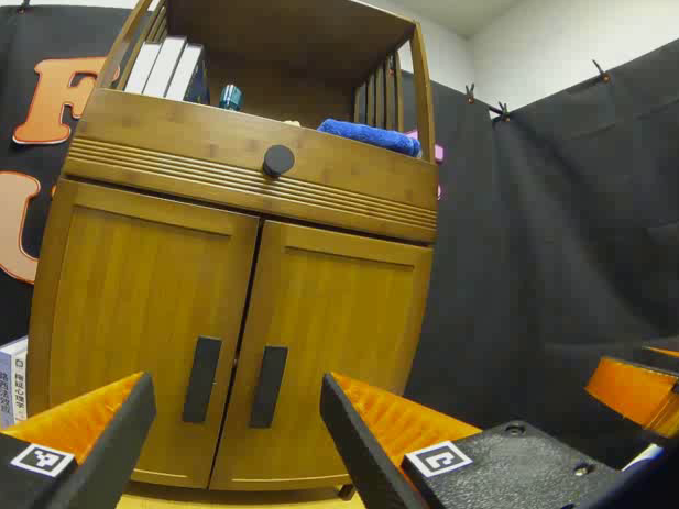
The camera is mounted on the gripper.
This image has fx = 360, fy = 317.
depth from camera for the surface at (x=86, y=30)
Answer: Approx. 0.644 m
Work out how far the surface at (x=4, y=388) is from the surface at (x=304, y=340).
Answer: Approx. 0.552 m
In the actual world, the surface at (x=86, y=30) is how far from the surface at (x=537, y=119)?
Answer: Approx. 1.615 m
